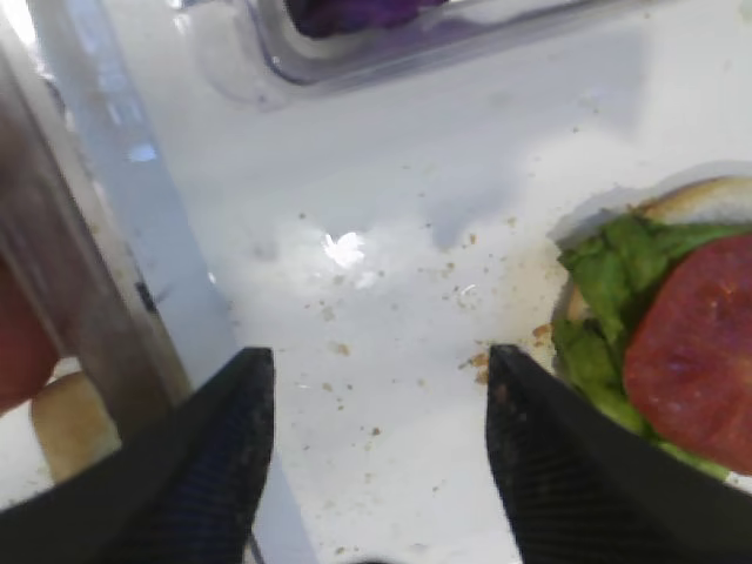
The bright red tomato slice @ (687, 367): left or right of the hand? right
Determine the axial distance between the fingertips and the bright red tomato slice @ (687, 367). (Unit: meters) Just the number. 0.033
